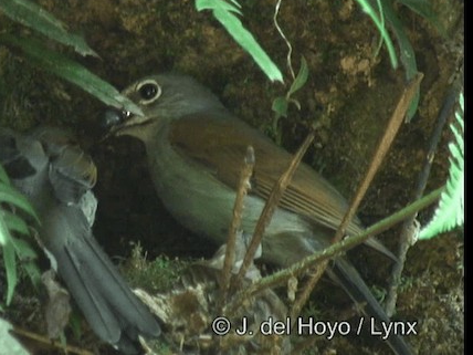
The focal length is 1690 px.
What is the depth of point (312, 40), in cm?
84.8
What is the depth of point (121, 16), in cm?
84.8
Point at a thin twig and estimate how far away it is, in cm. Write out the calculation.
Pixel: (365, 184)
Endpoints: (294, 316), (420, 73)
Apparent size = sqrt((420 - 294)^2 + (316 - 73)^2) = 274 px
Real size: about 12.0 cm
Depth = focal length * real size / apparent size = 1690 * 12.0 / 274 = 74.0 cm
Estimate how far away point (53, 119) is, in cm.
84.5
